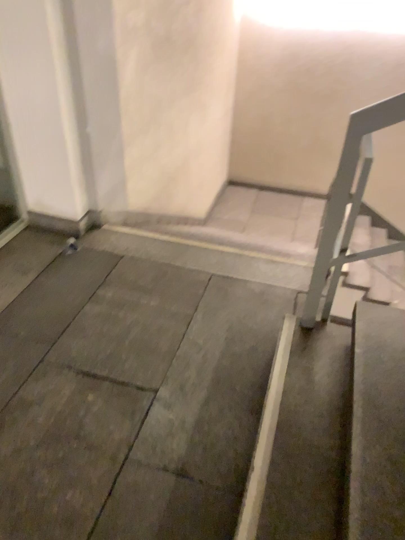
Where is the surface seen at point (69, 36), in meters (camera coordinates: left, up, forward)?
(0.69, 1.19, 2.32)

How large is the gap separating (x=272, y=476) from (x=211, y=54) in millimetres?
4568

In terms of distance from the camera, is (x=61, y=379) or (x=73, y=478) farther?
(x=61, y=379)

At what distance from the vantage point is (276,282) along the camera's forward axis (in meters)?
2.49

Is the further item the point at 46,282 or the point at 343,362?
the point at 46,282

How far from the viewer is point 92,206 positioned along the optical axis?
9.63 feet

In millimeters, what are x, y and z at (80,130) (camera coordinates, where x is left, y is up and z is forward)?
(717, 788, 2625)

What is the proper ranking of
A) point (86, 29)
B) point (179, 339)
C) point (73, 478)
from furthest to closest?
point (86, 29), point (179, 339), point (73, 478)

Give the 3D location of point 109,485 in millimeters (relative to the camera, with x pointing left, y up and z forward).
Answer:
(321, -772, 1553)

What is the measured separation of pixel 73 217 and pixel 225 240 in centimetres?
98

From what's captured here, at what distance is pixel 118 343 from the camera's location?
2.10 meters

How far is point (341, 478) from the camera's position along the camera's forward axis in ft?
4.64

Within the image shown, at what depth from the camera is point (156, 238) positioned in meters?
2.83

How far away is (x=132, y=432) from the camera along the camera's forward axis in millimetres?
1721

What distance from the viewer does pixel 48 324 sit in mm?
2188

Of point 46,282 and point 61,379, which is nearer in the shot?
point 61,379

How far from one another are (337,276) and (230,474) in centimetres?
91

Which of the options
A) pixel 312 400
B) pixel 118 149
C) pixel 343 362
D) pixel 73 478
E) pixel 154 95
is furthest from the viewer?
pixel 154 95

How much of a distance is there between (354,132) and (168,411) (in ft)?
4.24

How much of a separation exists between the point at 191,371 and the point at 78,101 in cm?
165

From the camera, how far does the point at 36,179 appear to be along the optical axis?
267 centimetres

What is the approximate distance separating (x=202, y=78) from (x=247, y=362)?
3661mm

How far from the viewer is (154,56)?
3418 millimetres
